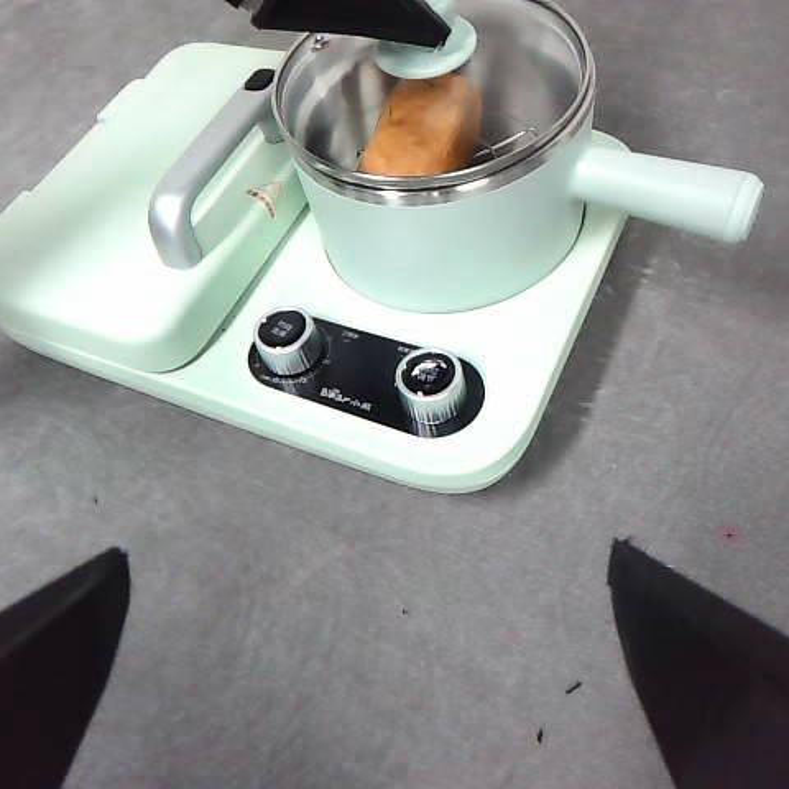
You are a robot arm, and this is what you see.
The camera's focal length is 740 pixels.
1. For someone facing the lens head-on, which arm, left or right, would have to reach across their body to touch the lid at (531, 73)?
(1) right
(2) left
1
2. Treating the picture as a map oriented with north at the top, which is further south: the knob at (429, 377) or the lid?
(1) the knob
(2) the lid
1
